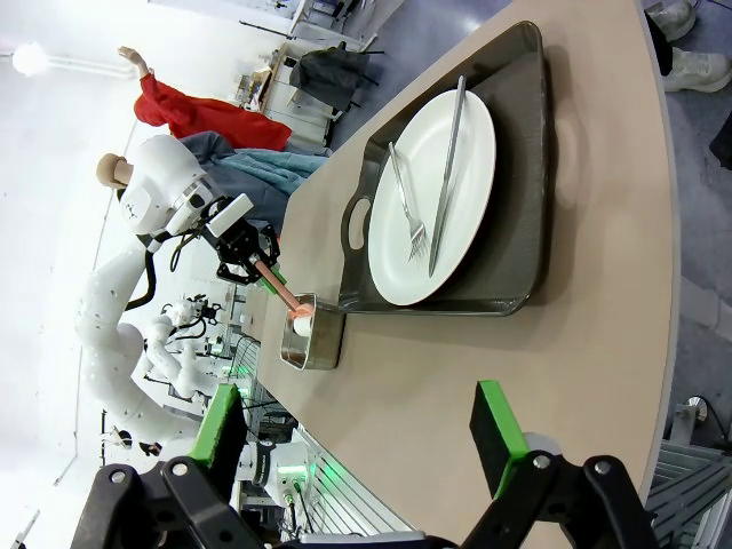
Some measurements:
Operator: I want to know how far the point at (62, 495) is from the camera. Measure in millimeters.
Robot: 3167 mm.
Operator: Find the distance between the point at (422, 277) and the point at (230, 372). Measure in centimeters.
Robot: 279.4 cm.
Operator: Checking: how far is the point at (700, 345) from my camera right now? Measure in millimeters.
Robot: 852 mm.
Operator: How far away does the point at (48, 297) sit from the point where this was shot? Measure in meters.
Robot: 3.734 m.
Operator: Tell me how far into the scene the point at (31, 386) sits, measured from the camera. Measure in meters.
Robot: 3.588 m.
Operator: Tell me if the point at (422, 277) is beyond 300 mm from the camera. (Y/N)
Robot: Y.
